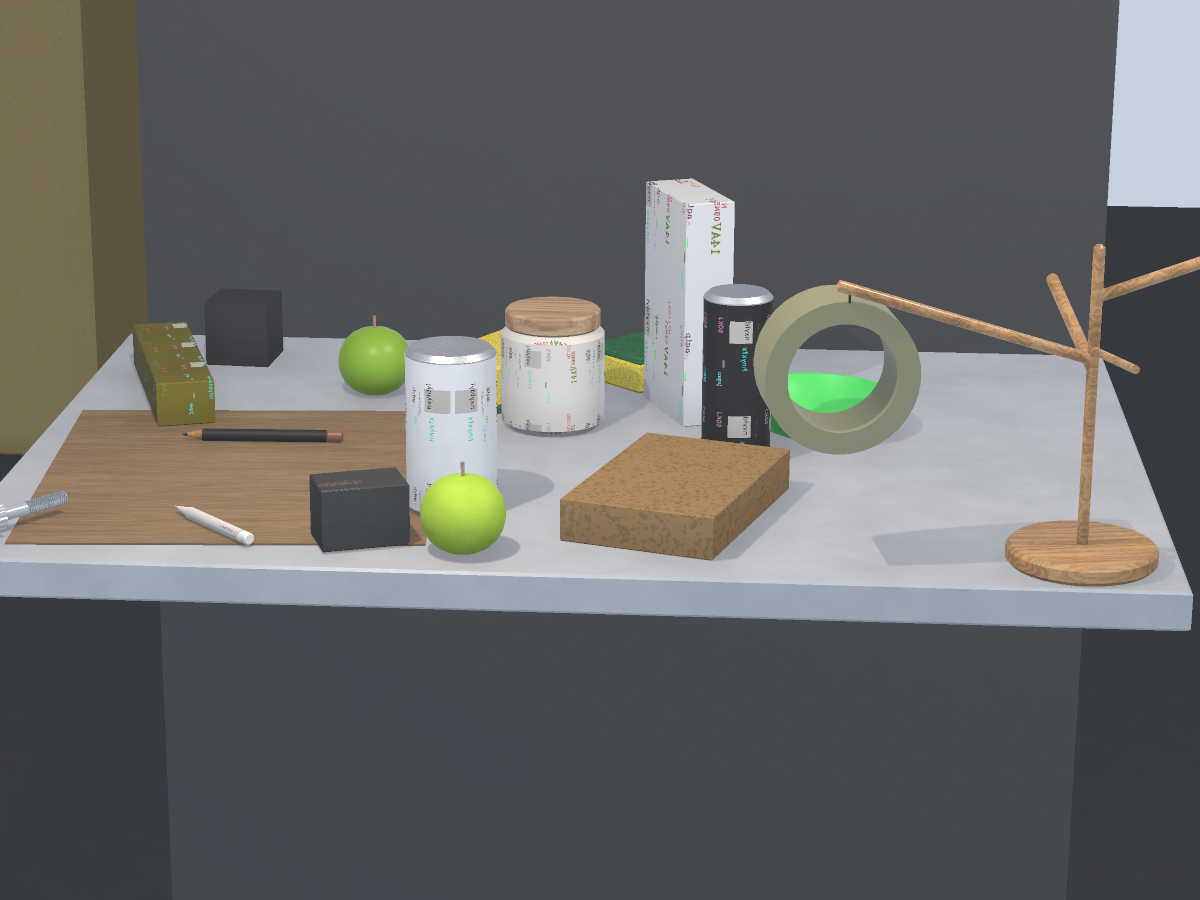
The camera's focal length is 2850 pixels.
The z-distance from the camera to the box near x=359, y=509 is 6.5 feet.
The camera is separated from the block near x=243, y=327 by 8.0 feet.
Between the can near x=449, y=411 and the surface at x=450, y=625, the one that comes first in depth is the can near x=449, y=411.
From the viewpoint of this photo, the surface at x=1046, y=388 is 7.9 feet away.
